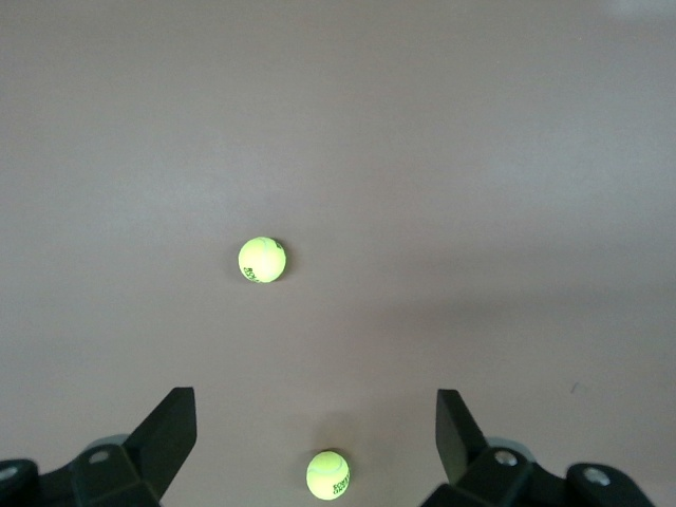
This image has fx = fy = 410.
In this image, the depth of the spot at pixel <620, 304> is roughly 26 inches.
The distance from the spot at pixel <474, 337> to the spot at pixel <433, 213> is 8 inches.
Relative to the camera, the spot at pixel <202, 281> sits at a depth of 25 inches.
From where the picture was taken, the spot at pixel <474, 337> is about 26 inches away.
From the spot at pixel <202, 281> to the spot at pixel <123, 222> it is 6 inches.
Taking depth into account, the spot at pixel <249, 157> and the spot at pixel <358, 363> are 14 inches apart.
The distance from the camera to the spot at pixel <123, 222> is 25 inches.
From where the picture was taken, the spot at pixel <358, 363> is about 26 inches away.
